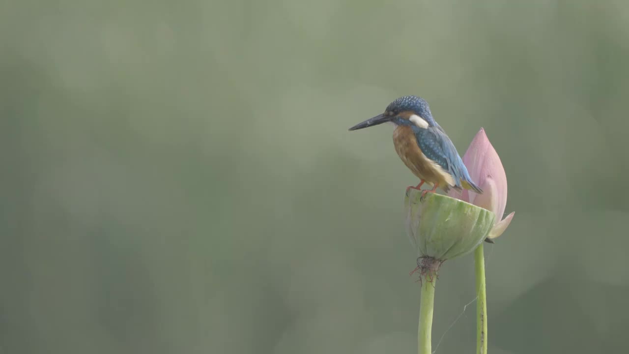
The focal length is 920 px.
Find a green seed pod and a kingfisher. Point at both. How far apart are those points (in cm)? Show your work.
Green seed pod: pixel (444, 225), depth ≈ 76.9 cm
Kingfisher: pixel (423, 146), depth ≈ 84.0 cm
Difference in the image plane ≈ 6.9 cm
Depth difference = 84.0 − 76.9 = 7.1 cm
Straight-line distance = √(difference in the image plane² + depth difference²) = √(6.9² + 7.1²) = 9.9 cm
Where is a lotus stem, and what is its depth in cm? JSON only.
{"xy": [426, 313], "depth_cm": 75.7}
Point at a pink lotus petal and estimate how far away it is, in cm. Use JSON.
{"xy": [486, 174], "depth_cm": 81.5}
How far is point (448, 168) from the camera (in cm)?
82.0
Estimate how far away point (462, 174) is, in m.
0.823
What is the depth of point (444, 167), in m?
0.822
